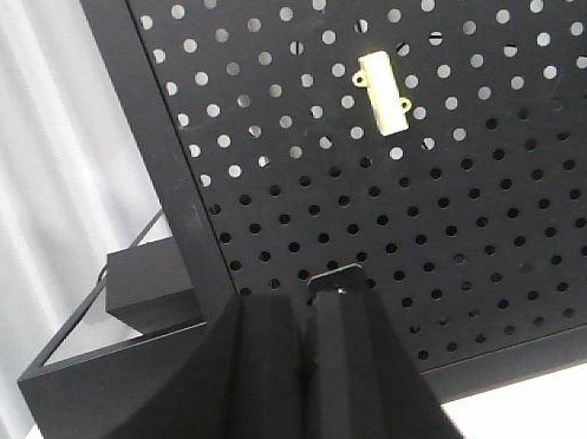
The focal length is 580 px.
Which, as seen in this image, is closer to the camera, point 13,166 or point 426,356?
point 426,356

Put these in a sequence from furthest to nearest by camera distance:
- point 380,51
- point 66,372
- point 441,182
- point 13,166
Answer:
point 13,166 → point 66,372 → point 441,182 → point 380,51

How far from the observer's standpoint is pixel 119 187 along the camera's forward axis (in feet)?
3.31

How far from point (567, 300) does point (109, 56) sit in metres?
0.25

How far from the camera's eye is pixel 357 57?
26.4 centimetres

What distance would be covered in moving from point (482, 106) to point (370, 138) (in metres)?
0.05

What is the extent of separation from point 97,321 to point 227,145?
18.5 cm

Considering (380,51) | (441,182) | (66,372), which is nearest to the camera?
(380,51)

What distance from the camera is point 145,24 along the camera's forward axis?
0.26 metres

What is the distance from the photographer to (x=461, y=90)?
26.8cm

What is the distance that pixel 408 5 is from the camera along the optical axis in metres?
0.26

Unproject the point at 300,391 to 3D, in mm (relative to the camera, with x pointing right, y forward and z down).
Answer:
(1, 86, 25)

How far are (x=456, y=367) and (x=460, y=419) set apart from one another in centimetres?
2.6

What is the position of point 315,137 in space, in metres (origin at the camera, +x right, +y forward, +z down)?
(0.011, 0.275, -0.039)

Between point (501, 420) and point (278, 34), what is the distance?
0.22m

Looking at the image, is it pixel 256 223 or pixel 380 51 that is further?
pixel 256 223

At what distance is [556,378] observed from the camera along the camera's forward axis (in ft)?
1.02

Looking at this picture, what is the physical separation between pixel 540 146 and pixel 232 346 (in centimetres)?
23.0

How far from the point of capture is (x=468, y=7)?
10.13 inches

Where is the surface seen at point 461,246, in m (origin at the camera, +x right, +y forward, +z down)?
(0.084, 0.291, 0.013)

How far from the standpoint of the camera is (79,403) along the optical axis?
350 mm

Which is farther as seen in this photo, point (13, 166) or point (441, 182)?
point (13, 166)

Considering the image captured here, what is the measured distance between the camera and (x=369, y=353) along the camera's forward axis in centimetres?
9.0
